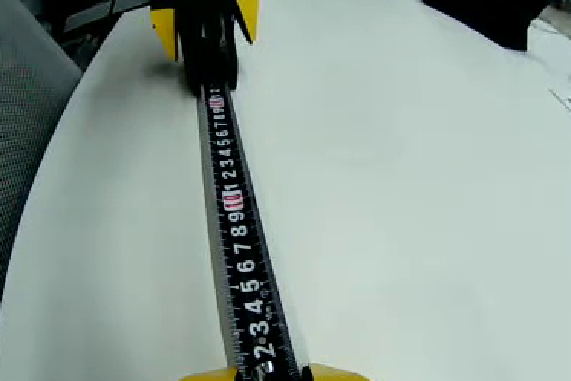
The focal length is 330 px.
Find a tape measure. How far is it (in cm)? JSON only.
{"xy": [248, 300], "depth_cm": 13.5}
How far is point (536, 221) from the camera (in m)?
0.164
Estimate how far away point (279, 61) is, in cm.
29.1
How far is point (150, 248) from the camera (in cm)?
16.8
